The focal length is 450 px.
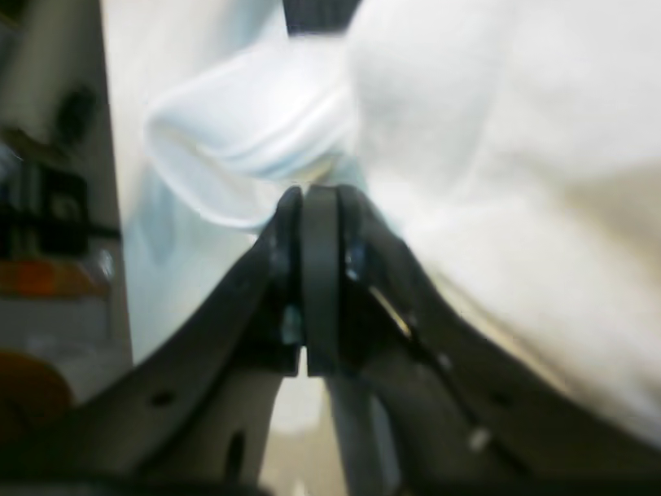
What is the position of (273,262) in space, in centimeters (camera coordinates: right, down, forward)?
(-1.1, 0.3, 8.8)

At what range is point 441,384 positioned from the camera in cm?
6.1

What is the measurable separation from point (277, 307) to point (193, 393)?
30mm

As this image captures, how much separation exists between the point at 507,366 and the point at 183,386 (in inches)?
1.77

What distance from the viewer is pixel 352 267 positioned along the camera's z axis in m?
0.092

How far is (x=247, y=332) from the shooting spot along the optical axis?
0.073 meters

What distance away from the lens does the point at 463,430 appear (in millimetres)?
56

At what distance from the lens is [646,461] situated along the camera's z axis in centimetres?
4.7

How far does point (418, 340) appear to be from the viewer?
0.068 metres

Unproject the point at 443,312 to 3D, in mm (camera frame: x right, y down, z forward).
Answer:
(19, 11, 74)

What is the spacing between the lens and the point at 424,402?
0.218 ft

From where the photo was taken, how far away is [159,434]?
0.174 feet

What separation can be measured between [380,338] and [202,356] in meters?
0.032

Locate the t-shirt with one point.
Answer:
(610,193)
